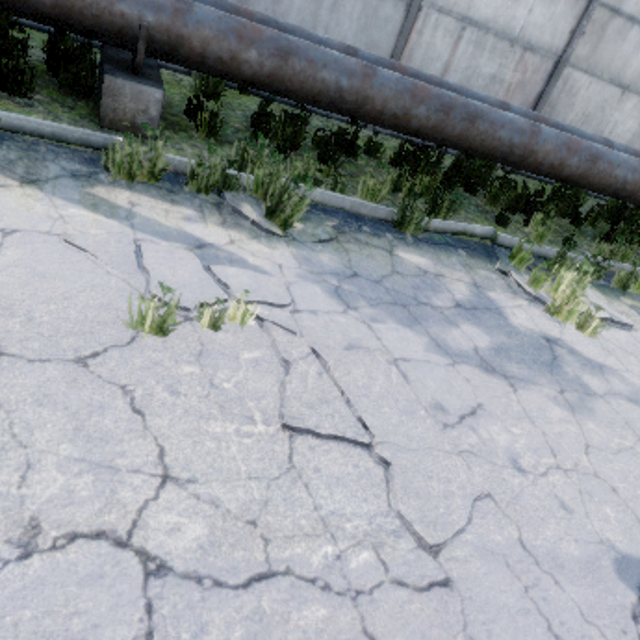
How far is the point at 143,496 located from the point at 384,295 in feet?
10.4

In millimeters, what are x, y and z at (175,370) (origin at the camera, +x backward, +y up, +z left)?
(-3507, -320, 856)

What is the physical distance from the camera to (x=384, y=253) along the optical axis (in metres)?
6.15

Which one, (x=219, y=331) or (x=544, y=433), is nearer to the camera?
(x=219, y=331)

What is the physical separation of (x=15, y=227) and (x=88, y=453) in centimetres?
216

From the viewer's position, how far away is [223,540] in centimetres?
260

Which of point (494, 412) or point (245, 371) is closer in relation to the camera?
point (245, 371)

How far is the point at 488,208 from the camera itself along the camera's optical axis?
29.3ft

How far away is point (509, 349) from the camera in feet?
17.3

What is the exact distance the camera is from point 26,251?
4026 mm

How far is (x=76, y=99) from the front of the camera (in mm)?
6763

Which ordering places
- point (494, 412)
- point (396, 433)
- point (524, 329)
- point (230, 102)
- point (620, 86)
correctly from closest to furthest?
point (396, 433) < point (494, 412) < point (524, 329) < point (230, 102) < point (620, 86)

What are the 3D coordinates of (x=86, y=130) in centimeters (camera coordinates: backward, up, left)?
(-572, 167, 214)

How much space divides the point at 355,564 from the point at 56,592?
132 cm

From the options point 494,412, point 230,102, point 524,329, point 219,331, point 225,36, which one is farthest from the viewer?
point 230,102

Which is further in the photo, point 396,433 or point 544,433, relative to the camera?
point 544,433

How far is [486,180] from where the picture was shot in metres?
9.68

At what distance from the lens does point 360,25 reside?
31.0 feet

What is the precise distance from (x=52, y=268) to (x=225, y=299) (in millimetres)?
1138

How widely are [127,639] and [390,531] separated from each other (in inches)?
55.7

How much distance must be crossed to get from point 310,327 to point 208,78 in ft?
17.4

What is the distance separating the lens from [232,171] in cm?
615

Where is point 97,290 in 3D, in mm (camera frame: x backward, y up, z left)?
(-3923, 162, 1445)
